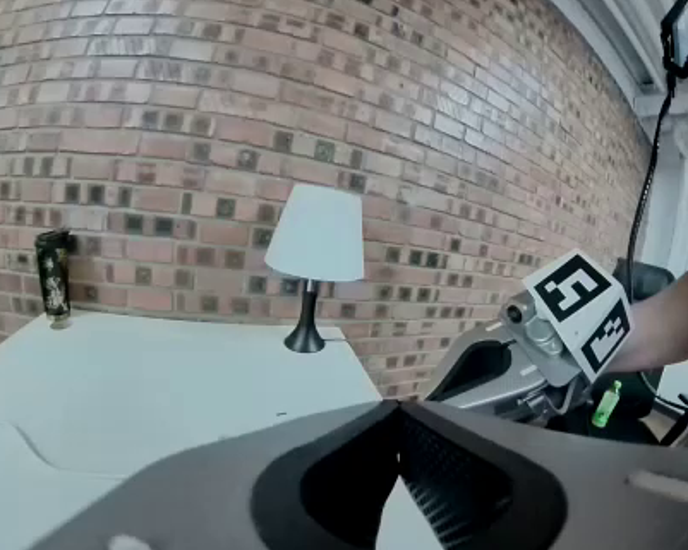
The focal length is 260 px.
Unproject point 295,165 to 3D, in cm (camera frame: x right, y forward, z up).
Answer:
(-12.1, 60.7, 26.4)

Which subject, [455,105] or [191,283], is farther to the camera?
[455,105]

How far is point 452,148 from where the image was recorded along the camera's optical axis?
0.696 metres

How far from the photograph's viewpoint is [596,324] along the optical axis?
0.124m

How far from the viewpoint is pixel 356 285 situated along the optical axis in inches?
28.62

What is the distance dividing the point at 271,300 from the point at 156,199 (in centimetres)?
36.8

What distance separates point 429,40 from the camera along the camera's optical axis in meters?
0.589

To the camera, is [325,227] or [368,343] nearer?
[325,227]

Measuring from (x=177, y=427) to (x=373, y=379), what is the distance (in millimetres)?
627

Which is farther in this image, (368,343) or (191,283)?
(368,343)

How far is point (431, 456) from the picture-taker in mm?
80

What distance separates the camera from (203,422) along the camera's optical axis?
0.332m

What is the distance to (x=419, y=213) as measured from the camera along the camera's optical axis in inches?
28.45

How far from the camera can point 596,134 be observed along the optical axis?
2.851ft

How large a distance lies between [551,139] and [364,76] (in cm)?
83.6

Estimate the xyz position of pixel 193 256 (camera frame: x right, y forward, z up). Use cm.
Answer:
(-36.3, 59.7, 4.5)

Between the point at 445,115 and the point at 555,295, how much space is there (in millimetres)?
719

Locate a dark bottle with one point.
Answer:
[55, 275]
